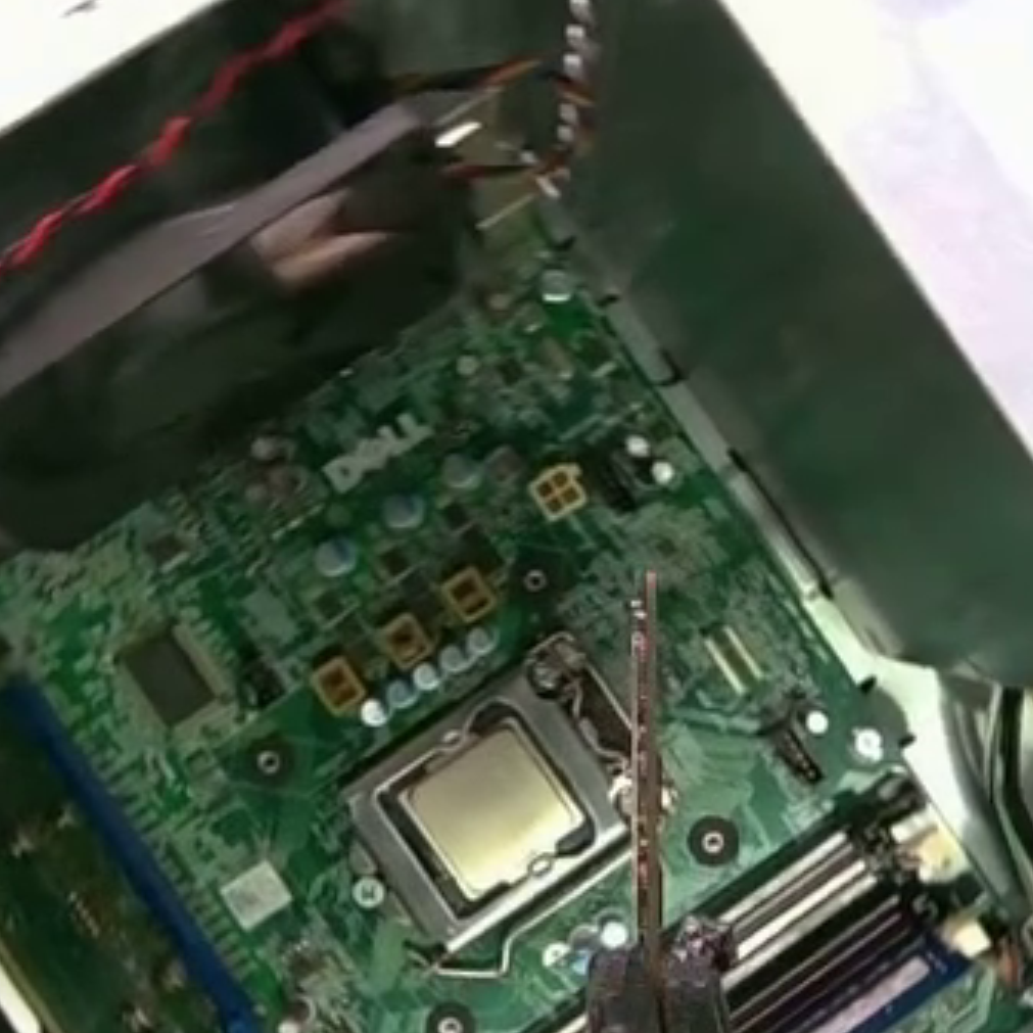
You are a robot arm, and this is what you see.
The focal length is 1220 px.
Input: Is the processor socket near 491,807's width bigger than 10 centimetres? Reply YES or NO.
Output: NO
